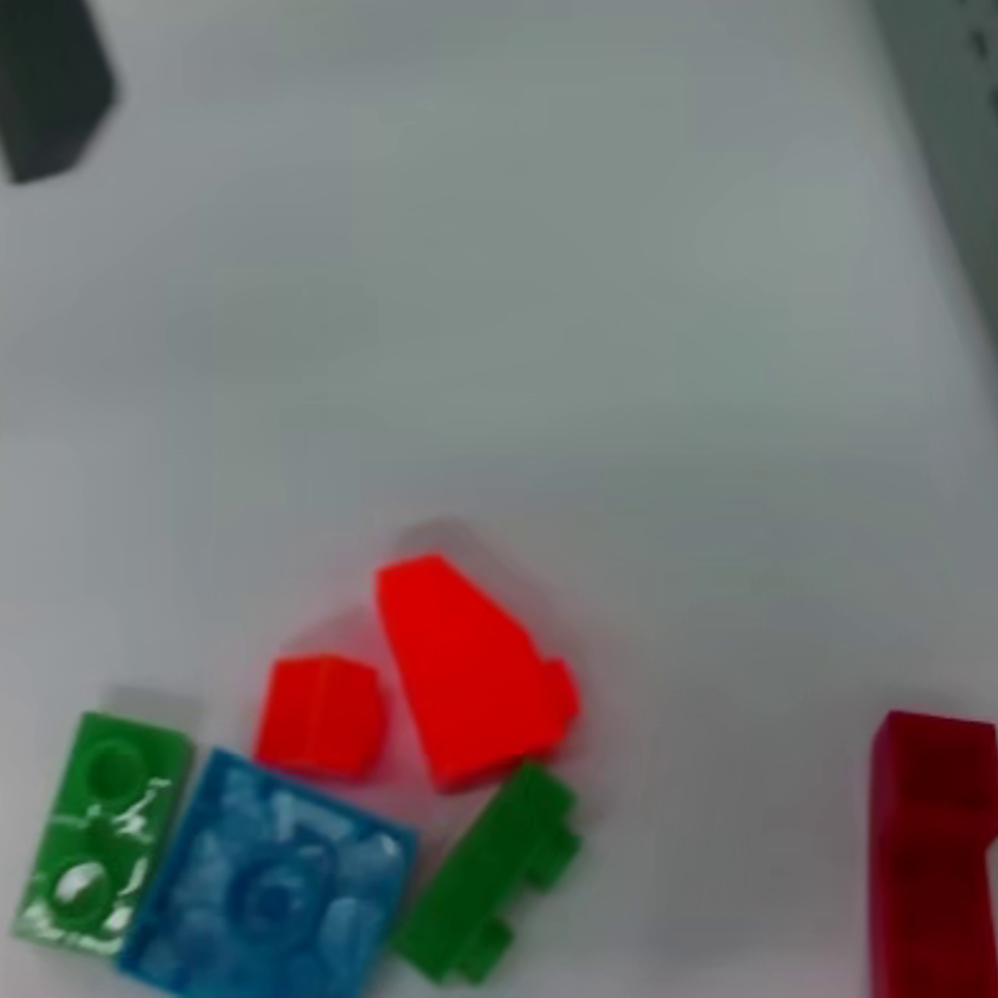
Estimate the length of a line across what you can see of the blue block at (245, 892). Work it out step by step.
Real span ≈ 3.2 cm
Endpoints: (168, 858), (379, 951)
Apparent span = sqrt((379 - 168)^2 + (951 - 858)^2) = 231 px
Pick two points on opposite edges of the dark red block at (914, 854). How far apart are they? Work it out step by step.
Real span ≈ 1.6 cm
Endpoints: (869, 854), (986, 854)
Apparent span = 986 - 869 = 117 px
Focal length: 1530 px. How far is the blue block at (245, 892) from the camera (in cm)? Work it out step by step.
Depth = focal length * real span / apparent span = 1530 * 3.2 / 231 = 21.2 cm
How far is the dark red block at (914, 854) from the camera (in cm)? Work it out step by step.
Depth = focal length * real span / apparent span = 1530 * 1.6 / 117 = 20.9 cm
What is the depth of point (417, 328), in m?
0.252
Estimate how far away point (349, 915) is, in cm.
21.5
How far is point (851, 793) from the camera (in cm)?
22.9
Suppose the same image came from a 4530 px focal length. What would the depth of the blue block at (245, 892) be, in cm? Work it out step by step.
Depth = focal length * real span / apparent span = 4530 * 3.2 / 231 = 62.8 cm
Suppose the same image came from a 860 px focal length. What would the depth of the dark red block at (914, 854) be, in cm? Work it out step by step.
Depth = focal length * real span / apparent span = 860 * 1.6 / 117 = 11.8 cm
